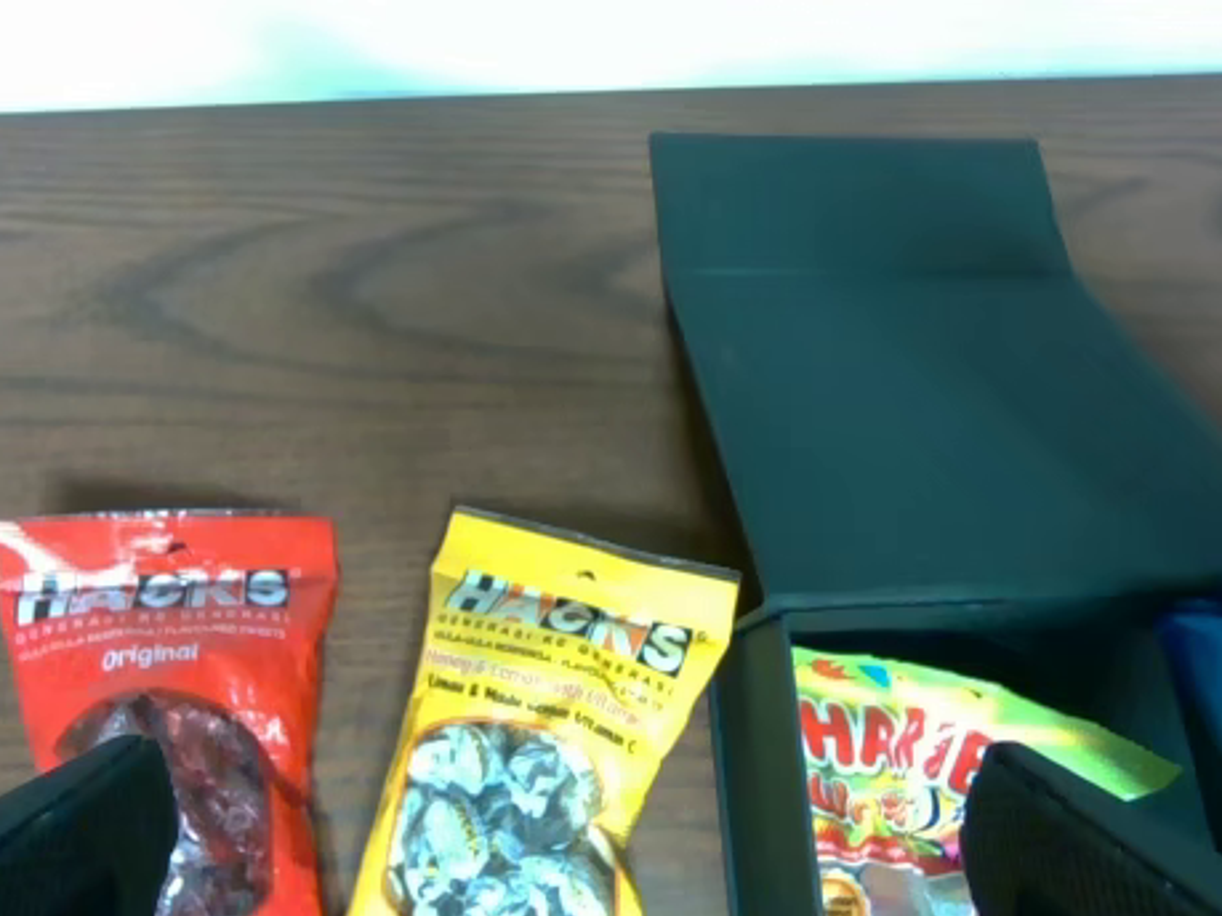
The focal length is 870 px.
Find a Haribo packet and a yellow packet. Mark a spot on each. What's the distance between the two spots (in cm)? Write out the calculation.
Haribo packet: pixel (903, 720), depth: about 30.2 cm
Yellow packet: pixel (576, 624), depth: about 30.6 cm
Difference in the image plane: about 11.9 cm
Depth difference = 30.6 - 30.2 = 0.4 cm
Total distance = sqrt(difference in the image plane^2 + depth difference^2) = sqrt(11.9^2 + 0.4^2) = 11.9 cm
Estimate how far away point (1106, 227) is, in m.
0.427
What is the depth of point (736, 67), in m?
0.431
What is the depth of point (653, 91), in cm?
42.5
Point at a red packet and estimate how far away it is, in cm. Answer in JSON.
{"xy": [163, 603], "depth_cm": 29.8}
